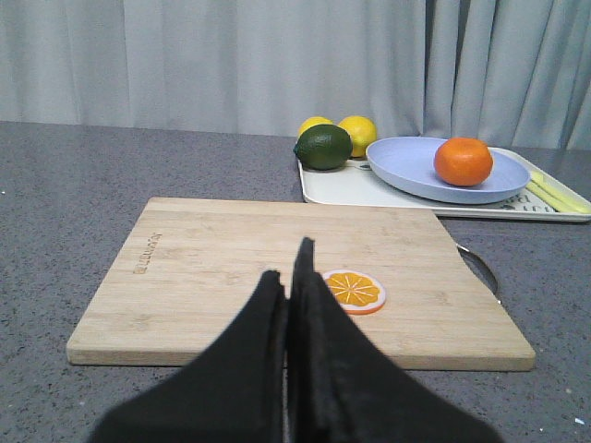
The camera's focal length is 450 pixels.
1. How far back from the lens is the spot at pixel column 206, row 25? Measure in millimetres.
The camera is 754 millimetres from the spot at pixel column 206, row 25.
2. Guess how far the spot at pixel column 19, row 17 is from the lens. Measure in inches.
Roughly 29.1 inches.
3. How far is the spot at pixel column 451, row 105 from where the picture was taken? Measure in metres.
I'd say 0.841 metres.
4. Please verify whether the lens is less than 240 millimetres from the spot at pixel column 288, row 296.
Nope.
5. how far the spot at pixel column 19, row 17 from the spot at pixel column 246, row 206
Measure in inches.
It's about 21.3 inches.
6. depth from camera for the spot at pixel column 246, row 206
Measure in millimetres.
I'd say 518 millimetres.
